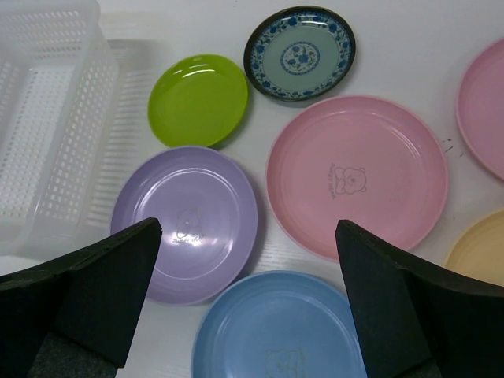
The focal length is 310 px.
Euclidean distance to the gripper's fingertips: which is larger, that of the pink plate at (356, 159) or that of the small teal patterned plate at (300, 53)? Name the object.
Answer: the small teal patterned plate
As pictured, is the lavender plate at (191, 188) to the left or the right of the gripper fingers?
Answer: left
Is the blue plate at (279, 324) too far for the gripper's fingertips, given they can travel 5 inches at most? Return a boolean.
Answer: true
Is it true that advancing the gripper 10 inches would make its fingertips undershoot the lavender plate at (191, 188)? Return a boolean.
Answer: false
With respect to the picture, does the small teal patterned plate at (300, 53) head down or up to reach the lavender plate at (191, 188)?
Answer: down
